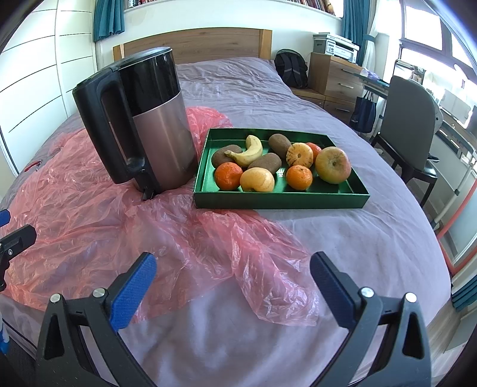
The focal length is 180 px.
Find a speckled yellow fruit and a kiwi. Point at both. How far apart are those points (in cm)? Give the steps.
Speckled yellow fruit: at (255, 179), depth ≈ 26.2 cm
Kiwi: at (279, 143), depth ≈ 36.2 cm
Offset across the image ≈ 10.9 cm
Depth offset = 36.2 - 26.2 = 10.0 cm
Distance = sqrt(offset across the image^2 + depth offset^2) = sqrt(10.9^2 + 10.0^2) = 14.8 cm
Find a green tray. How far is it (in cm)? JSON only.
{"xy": [350, 194], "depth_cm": 25.7}
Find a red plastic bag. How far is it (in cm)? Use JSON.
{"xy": [93, 225], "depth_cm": 23.2}
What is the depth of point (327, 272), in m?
0.082
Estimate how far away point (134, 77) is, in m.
0.162
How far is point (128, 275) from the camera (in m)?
0.079
